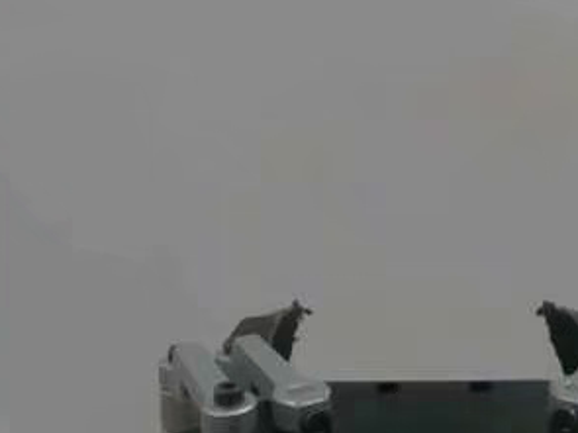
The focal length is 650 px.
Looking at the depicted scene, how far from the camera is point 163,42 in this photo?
26.89 inches

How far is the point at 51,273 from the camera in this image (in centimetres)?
74.2

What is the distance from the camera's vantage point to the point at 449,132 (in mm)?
636

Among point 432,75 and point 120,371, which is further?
point 120,371

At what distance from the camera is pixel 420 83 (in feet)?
2.087

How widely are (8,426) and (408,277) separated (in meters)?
0.469

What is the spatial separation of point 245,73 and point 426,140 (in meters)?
0.198

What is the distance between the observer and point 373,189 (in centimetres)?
65.9

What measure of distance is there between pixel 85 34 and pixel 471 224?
446mm

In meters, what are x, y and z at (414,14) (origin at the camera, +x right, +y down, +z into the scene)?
(0.126, -0.204, 0.629)

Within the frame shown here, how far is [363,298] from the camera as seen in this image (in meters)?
0.674

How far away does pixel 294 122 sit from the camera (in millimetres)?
668

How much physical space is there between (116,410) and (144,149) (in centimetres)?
28.3

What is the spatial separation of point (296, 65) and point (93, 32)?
0.217 metres

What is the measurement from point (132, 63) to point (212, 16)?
0.098 meters

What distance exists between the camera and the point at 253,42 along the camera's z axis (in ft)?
2.181

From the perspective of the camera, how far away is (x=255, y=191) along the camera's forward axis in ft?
2.250

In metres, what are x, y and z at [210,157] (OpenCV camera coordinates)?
(-0.079, -0.062, 0.691)

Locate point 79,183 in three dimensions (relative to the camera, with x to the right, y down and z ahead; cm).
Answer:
(-21.8, -3.7, 72.2)
